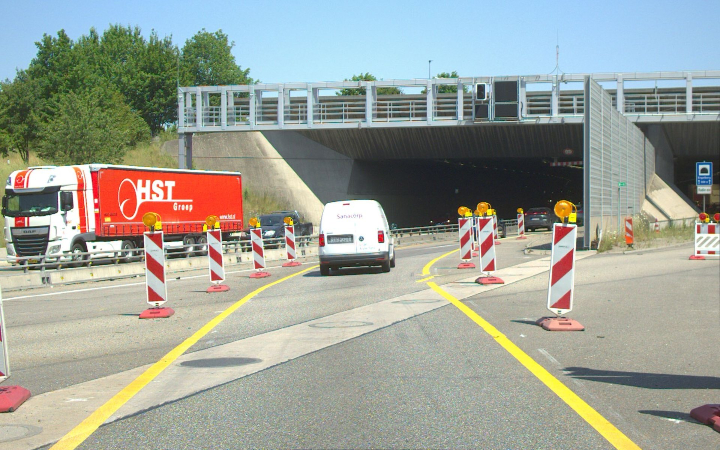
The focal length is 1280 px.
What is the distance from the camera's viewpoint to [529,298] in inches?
785

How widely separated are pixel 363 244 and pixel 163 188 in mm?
25589

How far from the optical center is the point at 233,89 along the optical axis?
77.4 metres

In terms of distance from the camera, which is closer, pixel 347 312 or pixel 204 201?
pixel 347 312

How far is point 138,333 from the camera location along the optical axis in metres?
15.8

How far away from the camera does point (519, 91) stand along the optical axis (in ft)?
239

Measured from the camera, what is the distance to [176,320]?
17927 millimetres

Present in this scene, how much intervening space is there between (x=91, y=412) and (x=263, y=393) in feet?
4.70

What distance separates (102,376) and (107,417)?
256cm

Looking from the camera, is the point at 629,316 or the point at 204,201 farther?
the point at 204,201

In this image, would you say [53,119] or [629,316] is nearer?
[629,316]

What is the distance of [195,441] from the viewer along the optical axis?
26.8 feet

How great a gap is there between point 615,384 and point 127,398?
401cm

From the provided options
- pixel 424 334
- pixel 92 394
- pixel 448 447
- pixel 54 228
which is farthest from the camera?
pixel 54 228

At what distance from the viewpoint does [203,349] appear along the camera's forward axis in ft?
44.5

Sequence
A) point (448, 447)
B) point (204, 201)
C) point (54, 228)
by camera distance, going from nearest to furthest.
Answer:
point (448, 447)
point (54, 228)
point (204, 201)

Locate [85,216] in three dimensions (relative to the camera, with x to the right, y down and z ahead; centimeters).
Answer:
(-1039, -17, 4908)

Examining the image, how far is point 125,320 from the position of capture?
18.4 metres

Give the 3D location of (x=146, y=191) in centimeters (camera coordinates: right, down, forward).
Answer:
(-876, -118, 5342)

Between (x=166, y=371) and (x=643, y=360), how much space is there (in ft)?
14.9

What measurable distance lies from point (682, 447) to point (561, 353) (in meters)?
4.64

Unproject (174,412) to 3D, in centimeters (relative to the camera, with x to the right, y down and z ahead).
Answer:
(-131, 137, 921)

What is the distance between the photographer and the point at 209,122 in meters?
78.0
